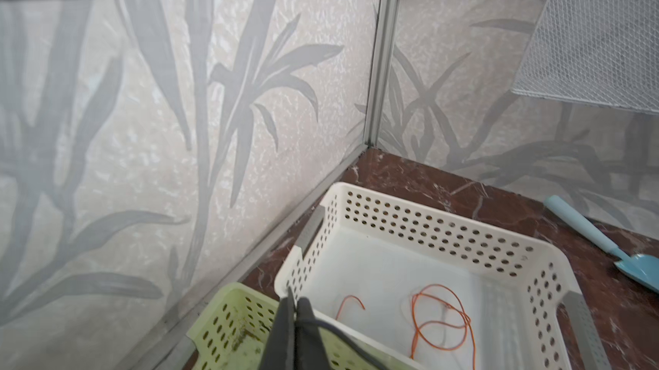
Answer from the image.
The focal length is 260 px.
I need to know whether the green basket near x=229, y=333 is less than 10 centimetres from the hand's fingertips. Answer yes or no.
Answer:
No.
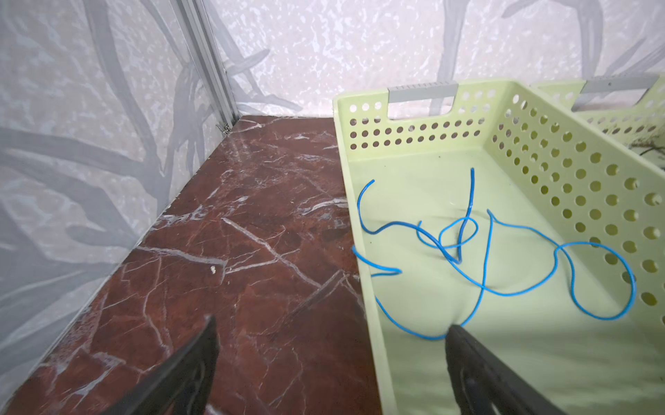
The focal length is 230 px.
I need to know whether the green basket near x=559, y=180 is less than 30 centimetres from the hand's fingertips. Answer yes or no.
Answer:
Yes.
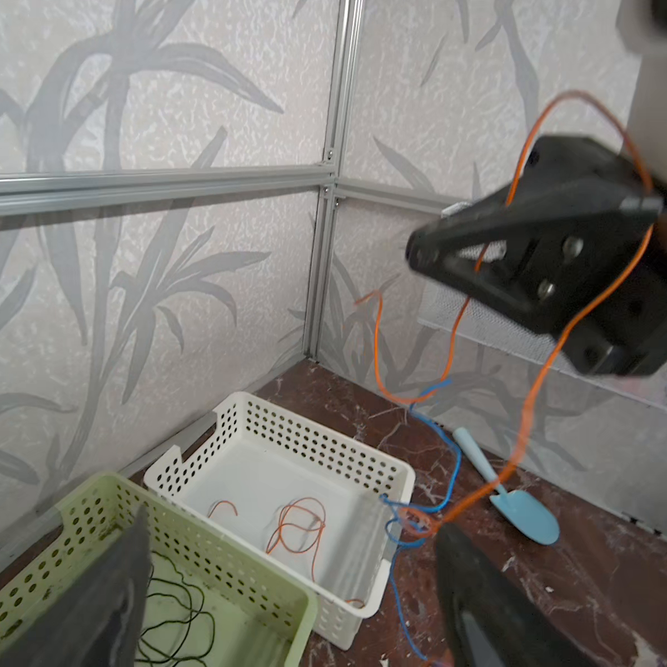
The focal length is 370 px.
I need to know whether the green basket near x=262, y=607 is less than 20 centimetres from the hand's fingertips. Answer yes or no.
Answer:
No.
